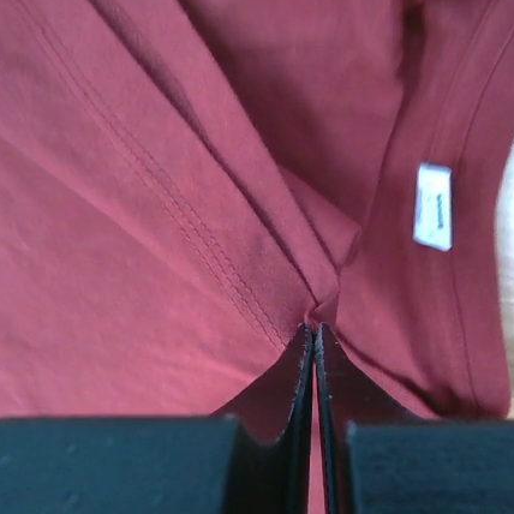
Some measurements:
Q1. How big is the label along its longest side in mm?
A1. Roughly 27 mm.

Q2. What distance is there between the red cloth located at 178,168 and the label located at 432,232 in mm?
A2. Roughly 92 mm.

